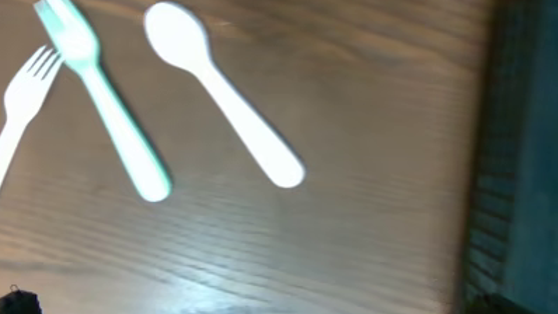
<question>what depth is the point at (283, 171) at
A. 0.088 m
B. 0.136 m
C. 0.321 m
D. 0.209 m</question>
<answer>C</answer>
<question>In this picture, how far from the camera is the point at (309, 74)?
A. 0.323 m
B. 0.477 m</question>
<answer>A</answer>
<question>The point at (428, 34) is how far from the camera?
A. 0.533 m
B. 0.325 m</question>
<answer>B</answer>
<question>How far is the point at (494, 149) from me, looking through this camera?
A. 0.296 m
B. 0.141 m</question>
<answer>A</answer>
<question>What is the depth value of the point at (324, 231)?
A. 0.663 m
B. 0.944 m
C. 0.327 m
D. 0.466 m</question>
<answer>C</answer>
